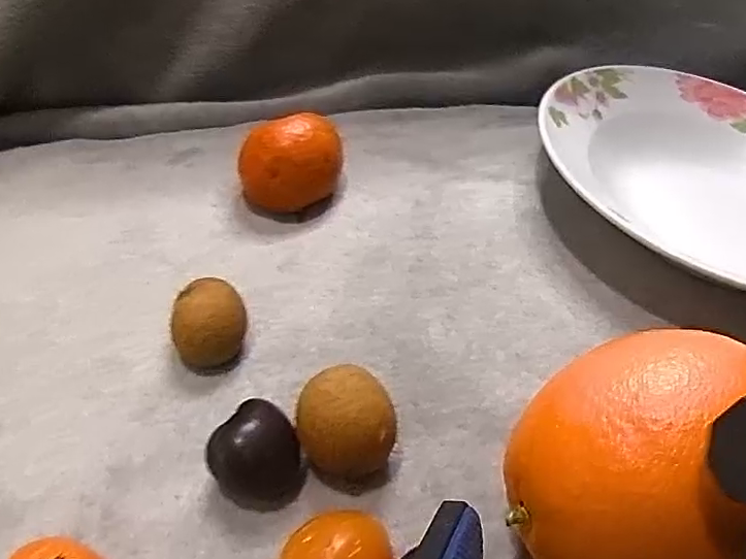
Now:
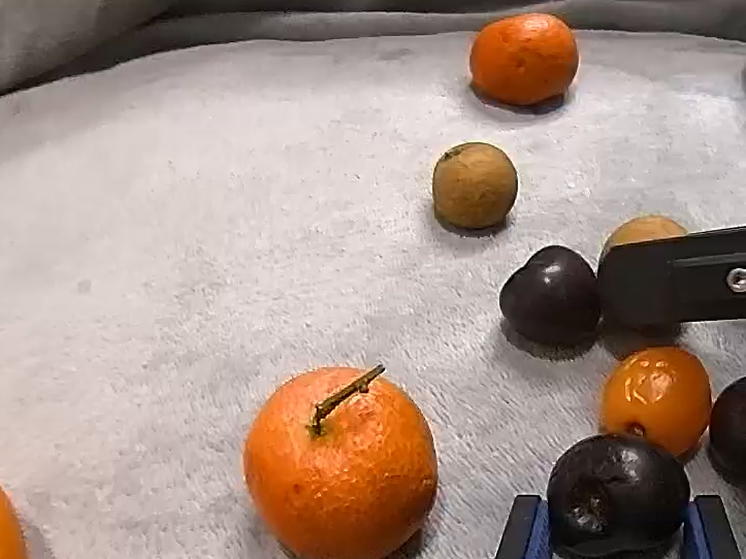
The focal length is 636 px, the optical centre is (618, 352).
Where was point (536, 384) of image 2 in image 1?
[240, 538]
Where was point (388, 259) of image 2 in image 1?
[133, 402]
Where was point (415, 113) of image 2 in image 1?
[184, 230]
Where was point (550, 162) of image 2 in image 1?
[298, 281]
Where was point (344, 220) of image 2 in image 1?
[101, 358]
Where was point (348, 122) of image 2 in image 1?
[123, 241]
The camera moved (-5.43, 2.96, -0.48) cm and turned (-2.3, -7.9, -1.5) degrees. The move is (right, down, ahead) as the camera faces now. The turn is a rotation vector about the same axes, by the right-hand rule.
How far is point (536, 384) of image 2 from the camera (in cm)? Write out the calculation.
In image 1: (240, 538)
Lens distortion: too large to triangulate
Depth by eye ~ 14.6 cm
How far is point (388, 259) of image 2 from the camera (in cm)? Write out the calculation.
In image 1: (133, 402)
Lens distortion: too large to triangulate
Depth by eye ~ 16.1 cm
